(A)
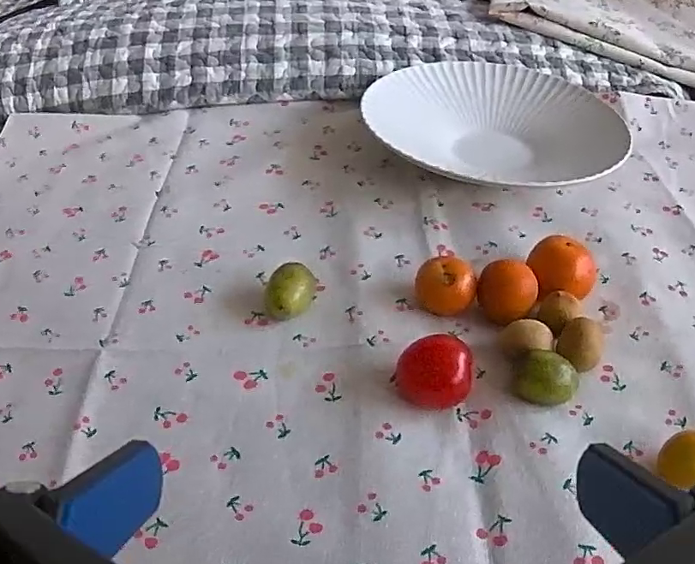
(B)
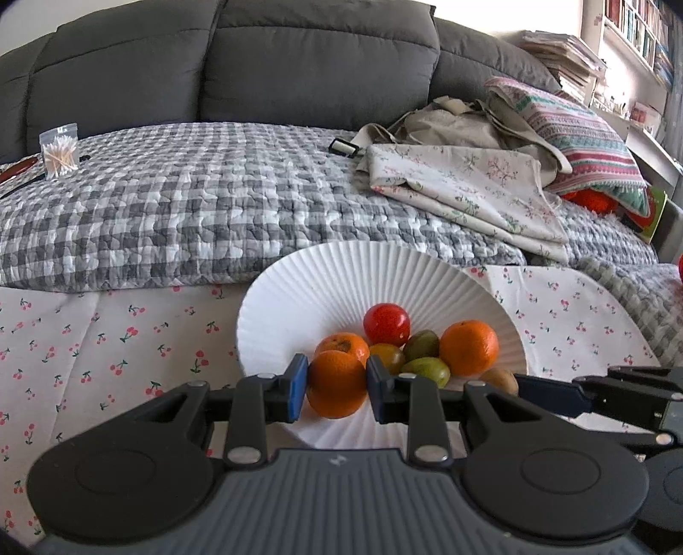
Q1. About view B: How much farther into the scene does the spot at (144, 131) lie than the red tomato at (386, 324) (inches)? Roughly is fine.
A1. approximately 12 inches

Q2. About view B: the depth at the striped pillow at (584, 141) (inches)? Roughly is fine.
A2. approximately 17 inches

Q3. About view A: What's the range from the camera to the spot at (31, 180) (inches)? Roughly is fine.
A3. approximately 19 inches

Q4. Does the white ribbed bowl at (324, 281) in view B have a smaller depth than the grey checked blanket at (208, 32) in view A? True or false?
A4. true

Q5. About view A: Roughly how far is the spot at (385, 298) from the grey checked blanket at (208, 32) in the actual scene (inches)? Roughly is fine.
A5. approximately 14 inches

